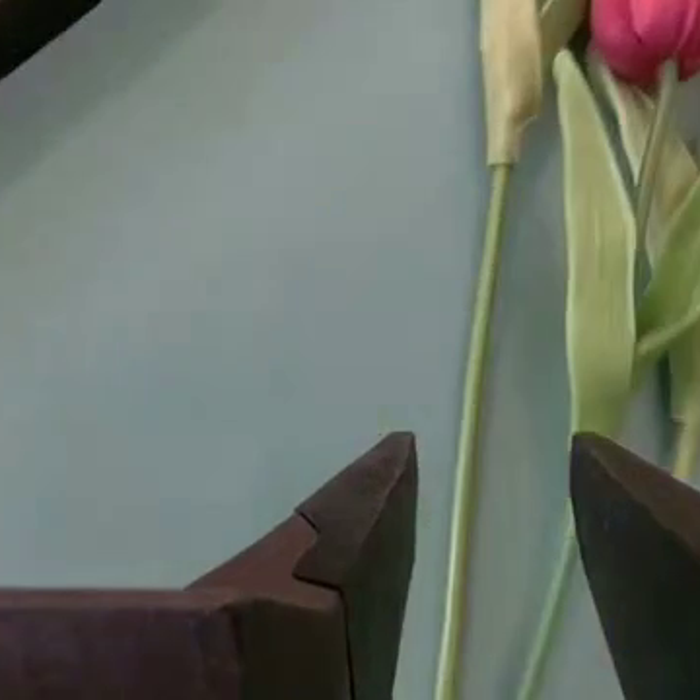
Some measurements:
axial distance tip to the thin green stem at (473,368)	4.8 cm
